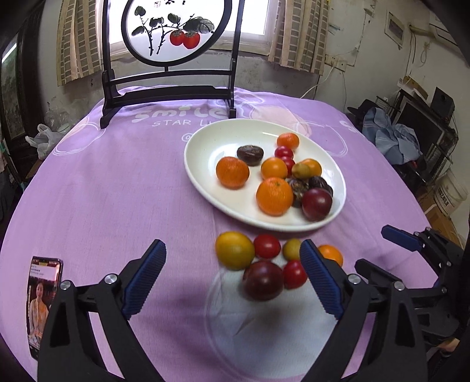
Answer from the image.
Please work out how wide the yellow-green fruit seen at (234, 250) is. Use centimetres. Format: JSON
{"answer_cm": 3.8}
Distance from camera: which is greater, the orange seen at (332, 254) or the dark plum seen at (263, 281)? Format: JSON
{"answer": "orange"}
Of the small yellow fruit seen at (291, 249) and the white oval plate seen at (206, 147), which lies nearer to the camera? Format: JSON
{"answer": "small yellow fruit"}
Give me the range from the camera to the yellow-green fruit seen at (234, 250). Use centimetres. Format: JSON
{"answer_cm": 16.2}
